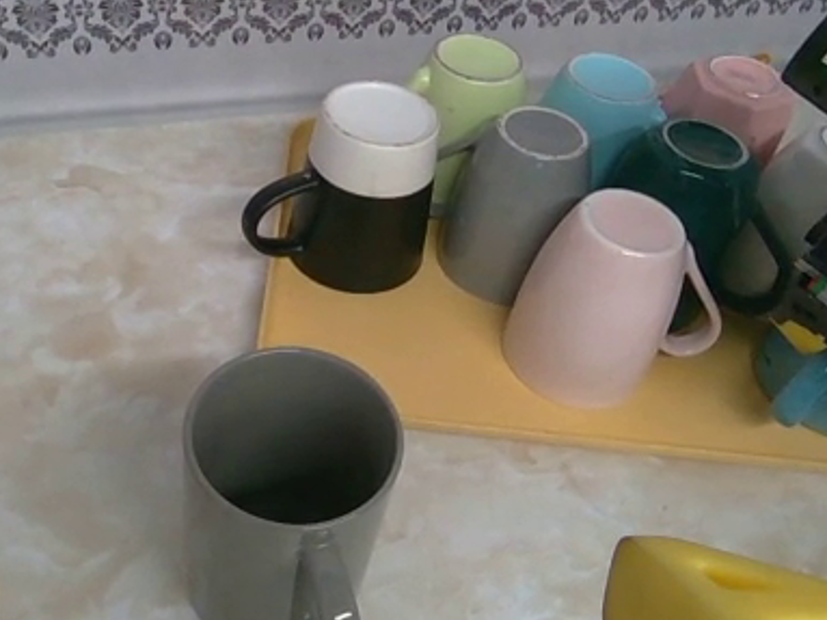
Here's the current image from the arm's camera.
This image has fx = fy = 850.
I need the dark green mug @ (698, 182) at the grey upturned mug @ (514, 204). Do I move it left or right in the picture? left
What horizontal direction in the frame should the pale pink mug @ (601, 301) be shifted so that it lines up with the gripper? left
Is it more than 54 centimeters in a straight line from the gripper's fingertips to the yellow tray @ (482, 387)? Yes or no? No.
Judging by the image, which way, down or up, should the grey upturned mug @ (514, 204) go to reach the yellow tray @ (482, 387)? down
